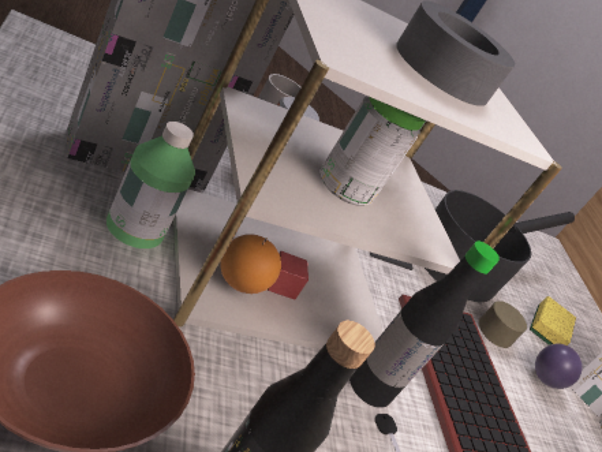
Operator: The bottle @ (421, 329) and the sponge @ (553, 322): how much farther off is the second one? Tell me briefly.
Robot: About 15 inches further away.
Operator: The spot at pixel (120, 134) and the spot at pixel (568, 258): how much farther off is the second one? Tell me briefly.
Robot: About 21 inches further away.
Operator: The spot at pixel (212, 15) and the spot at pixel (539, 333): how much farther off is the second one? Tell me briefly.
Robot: About 12 inches further away.
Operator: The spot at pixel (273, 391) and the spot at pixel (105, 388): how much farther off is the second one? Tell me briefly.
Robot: About 4 inches further away.
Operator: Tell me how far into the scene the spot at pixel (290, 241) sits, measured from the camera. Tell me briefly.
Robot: I'd say 36 inches.
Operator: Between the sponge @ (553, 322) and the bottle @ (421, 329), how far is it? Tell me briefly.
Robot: Approximately 19 inches.
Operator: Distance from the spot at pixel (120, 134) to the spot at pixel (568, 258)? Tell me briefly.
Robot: 38 inches
